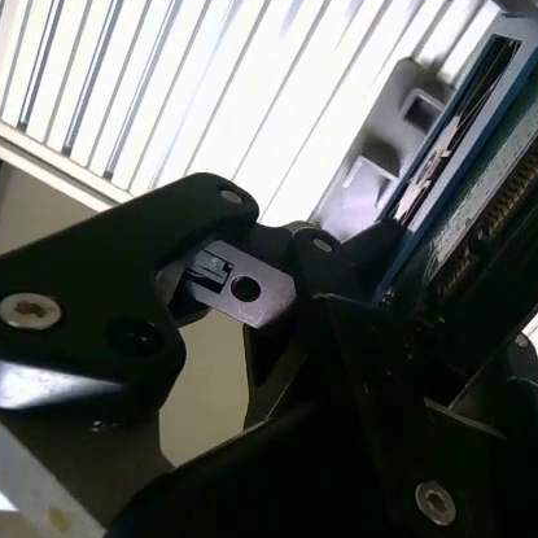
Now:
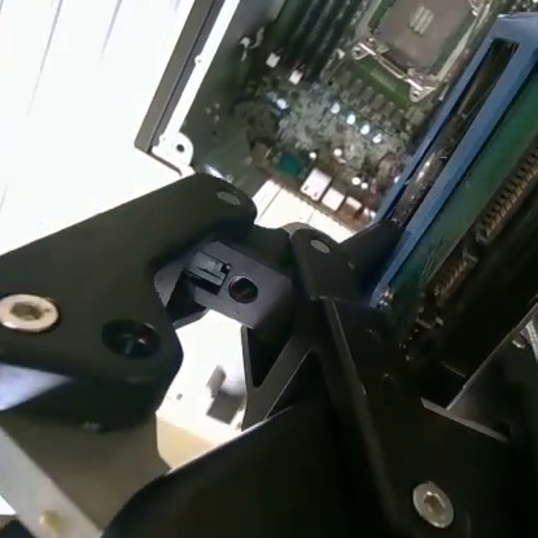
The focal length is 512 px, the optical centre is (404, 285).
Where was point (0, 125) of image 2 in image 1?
out of view
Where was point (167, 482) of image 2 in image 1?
on the gripper
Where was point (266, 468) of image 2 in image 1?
on the gripper
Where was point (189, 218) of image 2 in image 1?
on the gripper
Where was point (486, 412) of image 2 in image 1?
on the gripper
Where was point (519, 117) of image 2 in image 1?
on the gripper
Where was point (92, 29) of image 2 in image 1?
out of view
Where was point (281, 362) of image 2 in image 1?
on the gripper
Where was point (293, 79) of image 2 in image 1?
out of view
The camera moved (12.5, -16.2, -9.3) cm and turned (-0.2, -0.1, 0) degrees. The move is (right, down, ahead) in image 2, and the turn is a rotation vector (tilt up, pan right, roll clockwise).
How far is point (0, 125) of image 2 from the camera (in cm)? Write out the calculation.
Same point in image 1: out of view, so can't triangulate
Depth ≈ 46.2 cm
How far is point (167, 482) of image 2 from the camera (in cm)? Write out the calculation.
Same point in image 1: it moves with the camera, so can't triangulate
Depth ≈ 5.8 cm
